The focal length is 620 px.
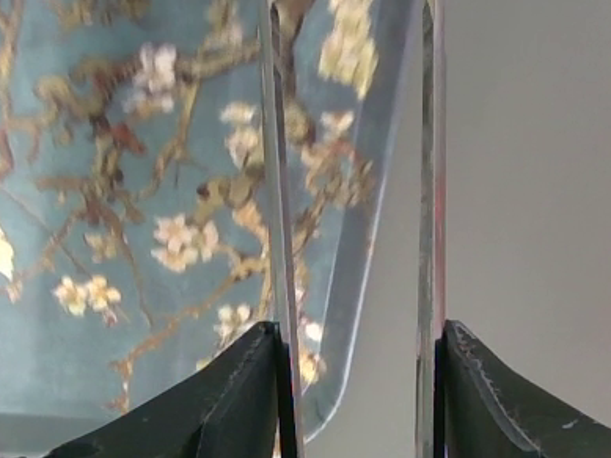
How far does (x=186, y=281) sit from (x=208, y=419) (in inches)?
6.79

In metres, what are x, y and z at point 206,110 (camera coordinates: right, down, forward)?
(-0.038, -0.045, 0.242)

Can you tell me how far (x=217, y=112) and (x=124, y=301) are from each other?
8.6 cm

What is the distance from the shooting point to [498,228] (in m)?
0.272

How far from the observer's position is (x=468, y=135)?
0.856 feet

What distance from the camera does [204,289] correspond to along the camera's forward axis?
25.8 centimetres

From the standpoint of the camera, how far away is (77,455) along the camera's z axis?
71 mm

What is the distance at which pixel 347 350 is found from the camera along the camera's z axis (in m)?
0.276

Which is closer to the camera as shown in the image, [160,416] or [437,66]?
[160,416]

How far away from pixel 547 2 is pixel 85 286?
0.731 feet

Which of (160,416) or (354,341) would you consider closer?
(160,416)

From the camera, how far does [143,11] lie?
23.2cm

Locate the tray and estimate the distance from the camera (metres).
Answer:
(2, 85), 0.232 metres

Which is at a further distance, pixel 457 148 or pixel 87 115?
pixel 457 148

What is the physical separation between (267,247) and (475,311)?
0.102 m

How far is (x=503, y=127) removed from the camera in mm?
262

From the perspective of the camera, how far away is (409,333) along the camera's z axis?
0.914 ft

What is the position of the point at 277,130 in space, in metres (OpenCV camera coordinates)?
(-0.011, -0.038, 0.243)
